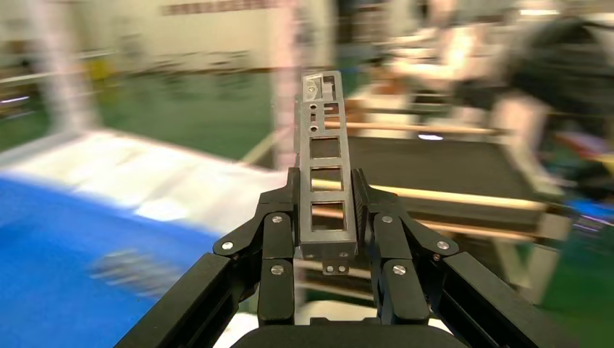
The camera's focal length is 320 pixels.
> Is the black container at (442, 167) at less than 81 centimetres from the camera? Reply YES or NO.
NO
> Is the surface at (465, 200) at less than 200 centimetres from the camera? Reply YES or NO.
YES
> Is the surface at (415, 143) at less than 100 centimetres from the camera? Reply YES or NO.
NO
